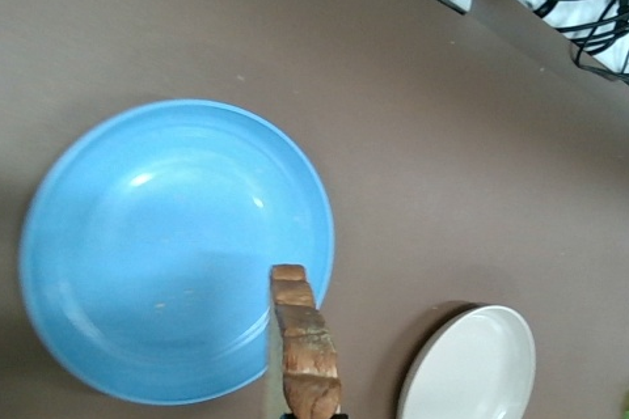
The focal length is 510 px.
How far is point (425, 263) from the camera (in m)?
0.49
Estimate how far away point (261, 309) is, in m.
0.39
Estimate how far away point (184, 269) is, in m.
0.35
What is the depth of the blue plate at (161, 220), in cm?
32.7
